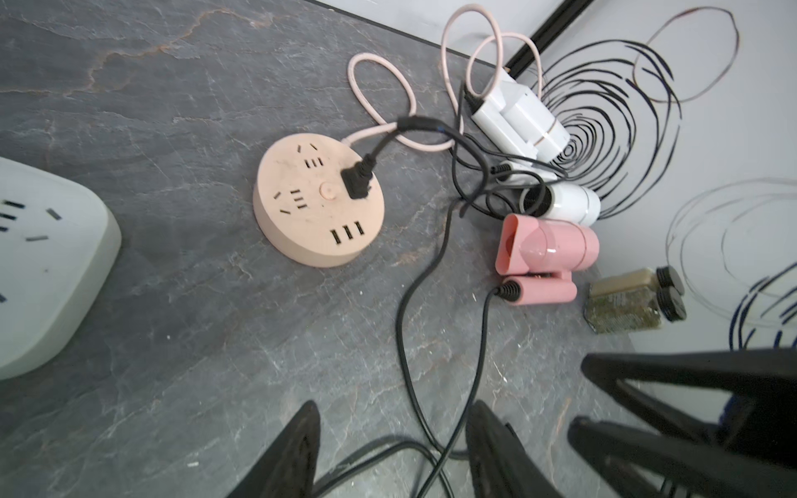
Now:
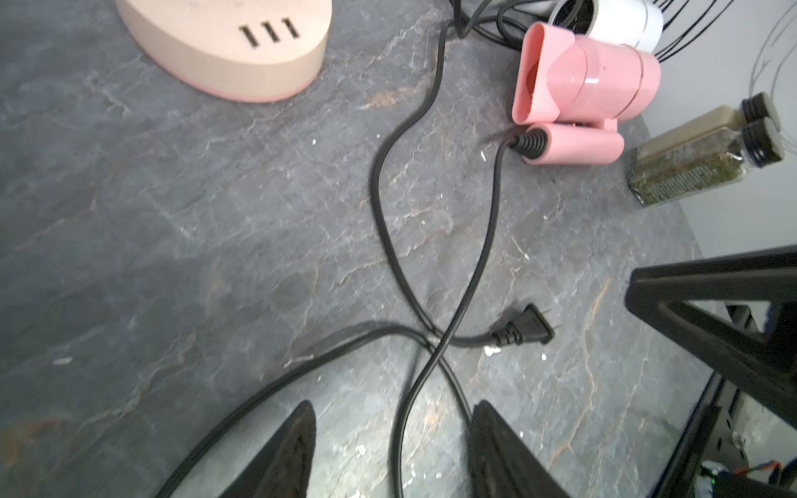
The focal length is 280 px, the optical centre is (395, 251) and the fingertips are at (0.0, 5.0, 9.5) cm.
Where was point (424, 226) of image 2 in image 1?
[431, 356]
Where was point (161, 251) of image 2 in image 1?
[260, 379]
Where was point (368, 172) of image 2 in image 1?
[395, 314]
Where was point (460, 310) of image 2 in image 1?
[457, 430]
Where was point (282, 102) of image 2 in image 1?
[343, 265]
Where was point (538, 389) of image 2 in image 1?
out of view
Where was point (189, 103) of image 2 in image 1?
[286, 270]
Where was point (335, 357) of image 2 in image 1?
[365, 467]
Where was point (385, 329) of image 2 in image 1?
[401, 443]
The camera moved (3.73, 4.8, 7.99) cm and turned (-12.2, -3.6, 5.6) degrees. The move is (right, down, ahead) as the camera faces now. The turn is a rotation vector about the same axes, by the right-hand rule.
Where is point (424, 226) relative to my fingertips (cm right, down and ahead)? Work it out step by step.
Same point in image 1: (431, 356)
Lens distortion: small, but non-square pixels can throw off triangulation
Depth by eye ≈ 20.2 cm
Right of the camera = (x - centre x) × depth / focal length = (424 - 395) × 20.2 / 280 = 2.1 cm
Down from the camera = (y - centre y) × depth / focal length = (226 - 251) × 20.2 / 280 = -1.8 cm
Offset = (right, down, depth) - fingertips = (2.1, -1.8, 20.2) - (0.0, 5.0, 9.5) = (2.1, -6.8, 10.7) cm
Between the fingers? no
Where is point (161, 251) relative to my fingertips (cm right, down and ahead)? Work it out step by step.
Same point in image 1: (260, 379)
Lens distortion: small
Without the rotation = (260, 379) rotated by (12.2, 3.6, -5.6) degrees = (299, 320)
Parallax in x = 299 - 161 = 138 px
Pixels from centre = 299 - 395 = -96 px
Depth = (focal length × move right - pixels from centre × move ahead) / parallax = (280 × 3.73 - (-96) × 7.99) / 138 = (1044.4 - (-767.04)) / 138 = 1811.44 / 138 = 13.1 cm
Right of the camera = (x - centre x) × depth / focal length = (161 - 395) × 13.1 / 280 = -10.9 cm
Down from the camera = (y - centre y) × depth / focal length = (251 - 251) × 13.1 / 280 = 0.0 cm
Offset = (right, down, depth) - fingertips = (-10.9, 0.0, 13.1) - (0.0, 5.0, 9.5) = (-10.9, -5.0, 3.6) cm
Between the fingers? no
